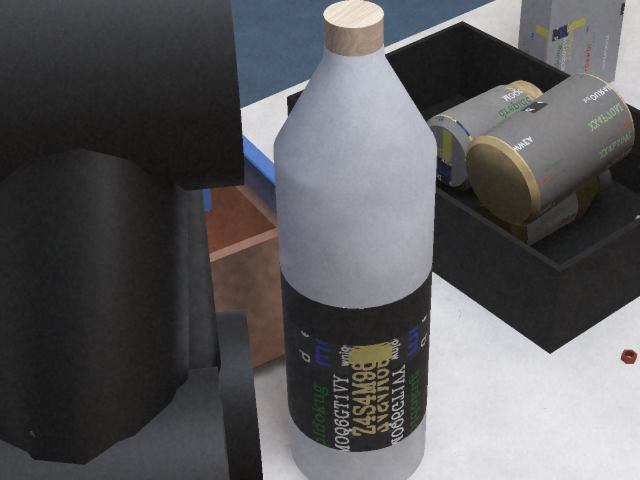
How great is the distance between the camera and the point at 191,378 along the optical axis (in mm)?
383

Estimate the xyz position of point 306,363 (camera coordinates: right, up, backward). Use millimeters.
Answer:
(-8, -72, -707)

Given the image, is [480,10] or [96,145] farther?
[480,10]

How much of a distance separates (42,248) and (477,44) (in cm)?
79.0

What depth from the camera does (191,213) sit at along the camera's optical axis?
0.42 meters

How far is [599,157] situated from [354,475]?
11.98 inches

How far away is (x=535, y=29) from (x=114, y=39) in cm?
79.3

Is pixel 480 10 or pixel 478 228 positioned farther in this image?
pixel 480 10

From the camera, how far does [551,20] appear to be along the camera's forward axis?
105.5 centimetres

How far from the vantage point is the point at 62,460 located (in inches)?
13.91

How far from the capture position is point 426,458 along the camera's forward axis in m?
0.78

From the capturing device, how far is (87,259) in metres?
0.35

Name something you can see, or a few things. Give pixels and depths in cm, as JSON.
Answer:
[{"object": "bottle", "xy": [356, 258], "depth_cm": 64.4}]

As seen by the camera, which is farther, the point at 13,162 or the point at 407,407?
the point at 407,407

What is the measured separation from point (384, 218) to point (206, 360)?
167 millimetres

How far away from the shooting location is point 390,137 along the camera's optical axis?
0.62 m

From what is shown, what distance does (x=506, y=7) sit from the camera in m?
1.28

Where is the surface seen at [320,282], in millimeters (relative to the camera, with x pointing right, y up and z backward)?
(0, -23, -660)
